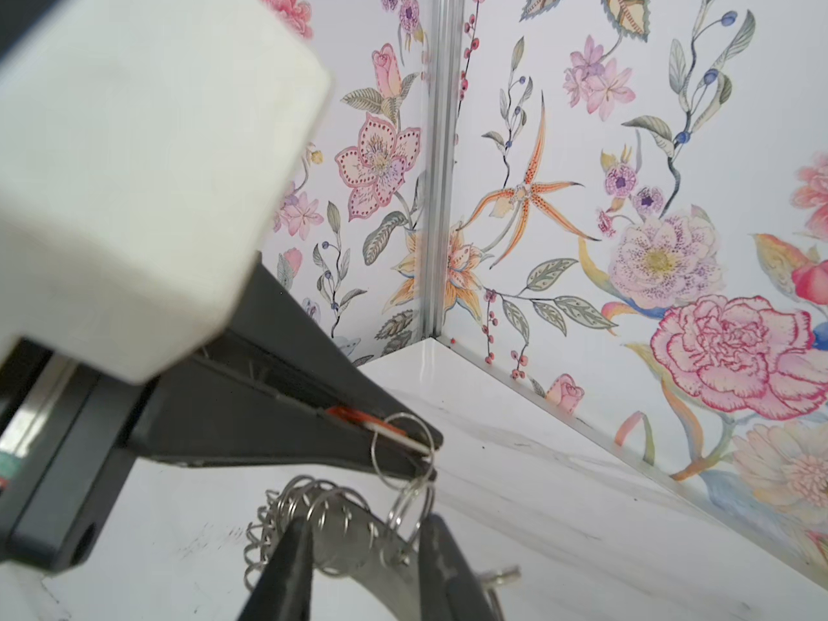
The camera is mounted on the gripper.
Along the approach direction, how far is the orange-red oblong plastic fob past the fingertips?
~2.6 cm
